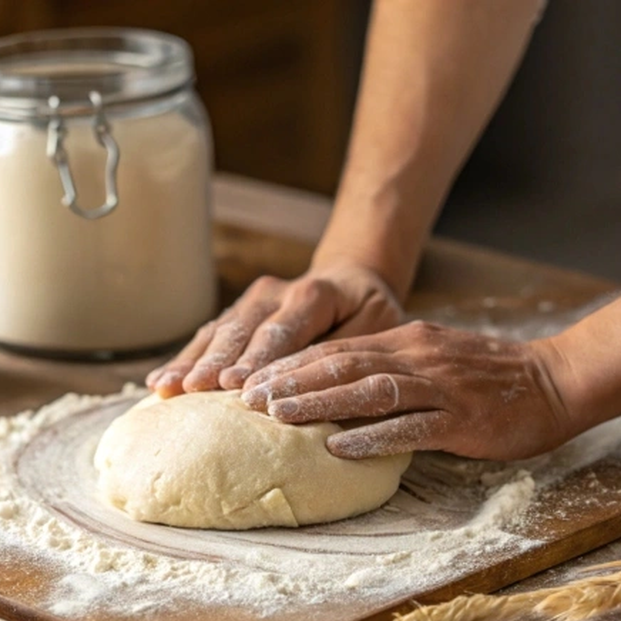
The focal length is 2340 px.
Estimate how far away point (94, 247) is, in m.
1.353
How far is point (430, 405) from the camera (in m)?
1.161
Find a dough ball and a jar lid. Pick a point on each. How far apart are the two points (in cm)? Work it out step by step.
Dough ball: at (232, 467), depth: about 112.4 cm
Jar lid: at (74, 71), depth: about 139.3 cm
Difference in the image plane: about 24.7 cm
Depth difference = 139.3 - 112.4 = 26.9 cm
Straight-line distance = sqrt(difference in the image plane^2 + depth difference^2) = sqrt(24.7^2 + 26.9^2) = 36.5 cm
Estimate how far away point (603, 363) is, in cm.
117.3
